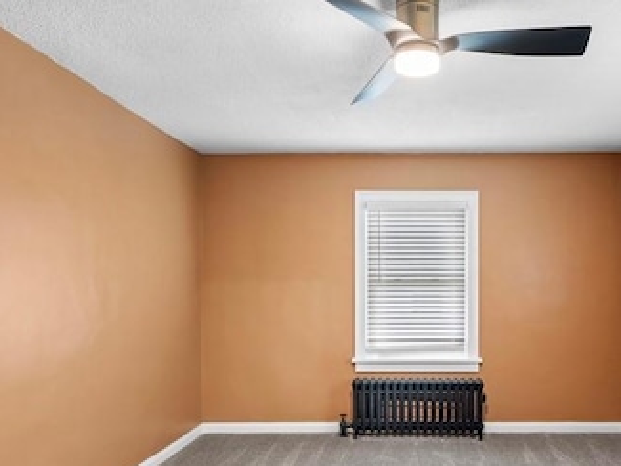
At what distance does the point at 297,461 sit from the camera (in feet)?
13.5

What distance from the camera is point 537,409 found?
4574 millimetres

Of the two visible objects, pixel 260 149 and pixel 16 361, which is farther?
pixel 260 149

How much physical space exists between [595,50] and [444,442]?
10.4ft

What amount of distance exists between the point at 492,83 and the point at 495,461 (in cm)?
267

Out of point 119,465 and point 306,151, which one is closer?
point 119,465

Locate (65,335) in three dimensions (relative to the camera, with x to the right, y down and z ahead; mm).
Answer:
(-1295, 573, 3276)

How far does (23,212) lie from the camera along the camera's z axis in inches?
118

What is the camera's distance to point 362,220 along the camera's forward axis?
501 centimetres

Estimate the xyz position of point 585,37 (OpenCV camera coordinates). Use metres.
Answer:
(1.03, -0.73, 2.01)

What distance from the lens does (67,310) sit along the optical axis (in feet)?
10.9

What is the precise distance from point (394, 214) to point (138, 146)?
6.94ft

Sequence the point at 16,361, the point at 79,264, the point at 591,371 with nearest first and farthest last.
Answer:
the point at 16,361, the point at 79,264, the point at 591,371

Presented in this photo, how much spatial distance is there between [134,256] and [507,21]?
2843 mm

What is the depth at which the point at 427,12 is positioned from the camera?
221 centimetres

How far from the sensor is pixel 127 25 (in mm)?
2800

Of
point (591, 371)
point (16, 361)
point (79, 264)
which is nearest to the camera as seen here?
point (16, 361)

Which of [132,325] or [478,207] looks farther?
[478,207]

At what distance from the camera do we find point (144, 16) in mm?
2689

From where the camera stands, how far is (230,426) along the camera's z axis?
5034 millimetres

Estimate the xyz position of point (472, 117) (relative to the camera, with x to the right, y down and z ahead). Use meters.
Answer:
(1.15, -0.80, 3.85)

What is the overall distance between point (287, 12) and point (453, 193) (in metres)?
2.77

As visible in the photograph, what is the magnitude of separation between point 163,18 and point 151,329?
92.1 inches
